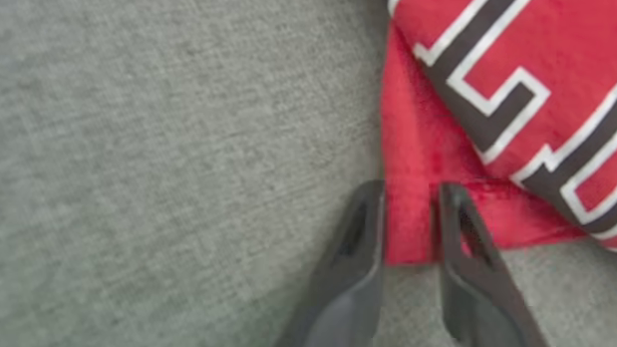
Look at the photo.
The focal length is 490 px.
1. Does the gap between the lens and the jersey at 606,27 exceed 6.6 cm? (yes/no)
Yes
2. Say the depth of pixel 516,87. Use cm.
Around 9.0 cm
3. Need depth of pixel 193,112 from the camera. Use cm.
Around 8.5 cm
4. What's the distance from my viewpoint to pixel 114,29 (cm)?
Around 8.5 cm
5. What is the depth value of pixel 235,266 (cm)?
Around 7.9 cm
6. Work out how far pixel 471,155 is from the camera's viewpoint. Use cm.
Around 9.9 cm
